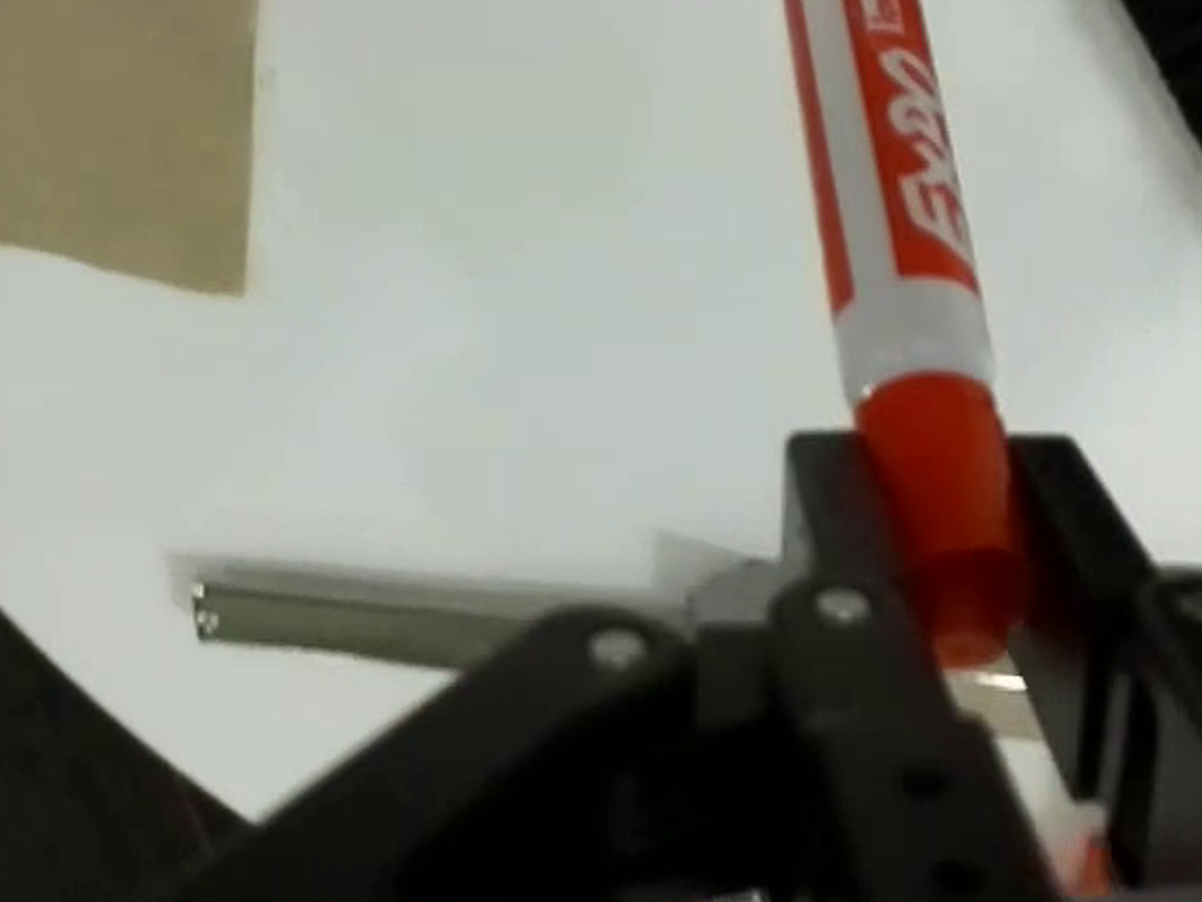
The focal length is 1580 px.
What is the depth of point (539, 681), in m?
0.115
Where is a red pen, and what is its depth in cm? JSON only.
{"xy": [912, 332], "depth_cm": 16.7}
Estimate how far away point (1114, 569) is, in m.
0.136
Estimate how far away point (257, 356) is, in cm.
34.9
